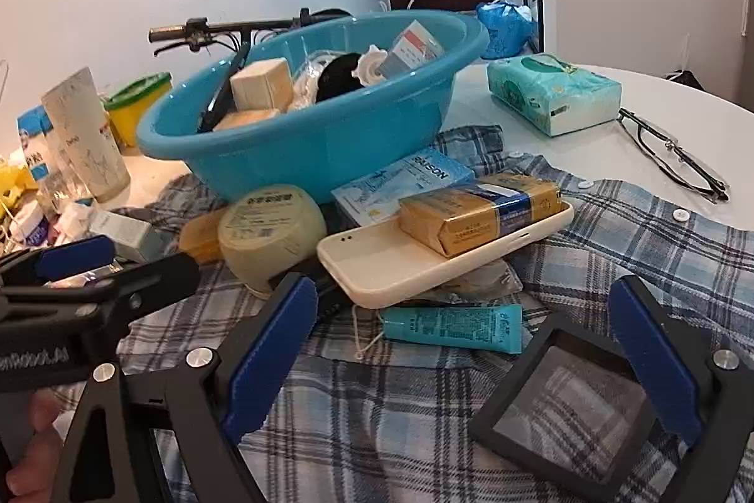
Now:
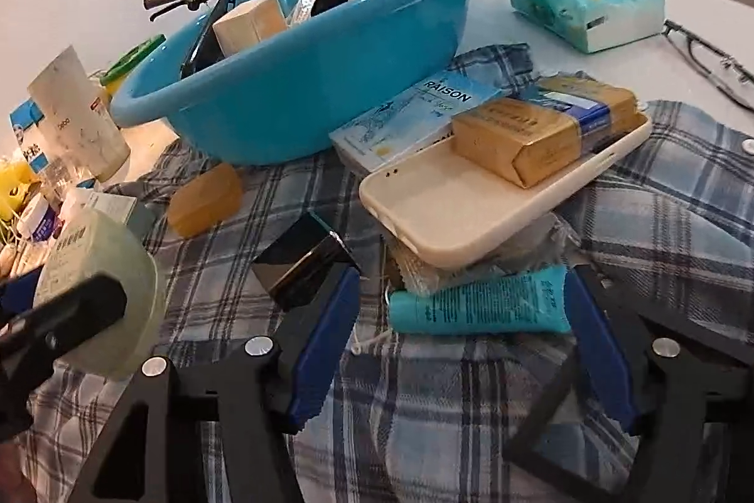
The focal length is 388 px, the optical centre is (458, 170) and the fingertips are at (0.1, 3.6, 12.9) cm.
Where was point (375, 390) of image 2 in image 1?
[367, 390]
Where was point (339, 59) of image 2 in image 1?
[344, 135]
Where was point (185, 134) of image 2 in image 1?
[200, 175]
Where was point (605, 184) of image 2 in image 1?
[553, 244]
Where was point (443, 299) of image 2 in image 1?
[423, 318]
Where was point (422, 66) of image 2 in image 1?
[411, 141]
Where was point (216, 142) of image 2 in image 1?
[230, 186]
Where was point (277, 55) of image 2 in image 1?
[291, 128]
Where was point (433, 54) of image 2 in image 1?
[420, 131]
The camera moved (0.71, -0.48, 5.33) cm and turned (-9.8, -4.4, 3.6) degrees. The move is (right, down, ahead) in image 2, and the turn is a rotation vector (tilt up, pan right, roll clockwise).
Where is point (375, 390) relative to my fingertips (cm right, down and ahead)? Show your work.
Same point in image 1: (367, 390)
Lens distortion: too large to triangulate
Depth ≈ 13.1 cm
Right of the camera ≈ -3.2 cm
Down from the camera ≈ 8.6 cm
Offset = (right, down, depth) - fingertips = (-3.2, 8.6, 13.1) - (0.1, 3.6, 12.9) = (-3.3, 5.0, 0.2) cm
Between the fingers? no
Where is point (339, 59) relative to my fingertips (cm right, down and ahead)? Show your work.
Same point in image 1: (344, 135)
Lens distortion: too large to triangulate
Depth ≈ 18.9 cm
Right of the camera ≈ -6.1 cm
Down from the camera ≈ -5.7 cm
Offset = (right, down, depth) - fingertips = (-6.1, -5.7, 18.9) - (0.1, 3.6, 12.9) = (-6.2, -9.3, 6.0) cm
Between the fingers? no
